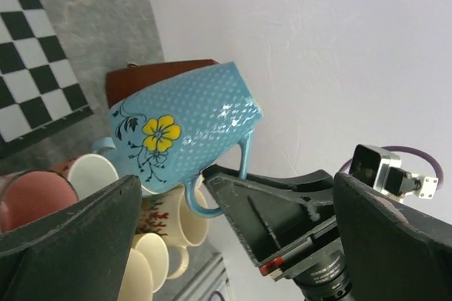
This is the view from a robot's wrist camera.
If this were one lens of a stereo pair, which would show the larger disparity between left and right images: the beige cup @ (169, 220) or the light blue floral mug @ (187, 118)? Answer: The light blue floral mug.
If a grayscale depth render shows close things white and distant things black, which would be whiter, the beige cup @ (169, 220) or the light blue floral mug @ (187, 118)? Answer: The light blue floral mug.
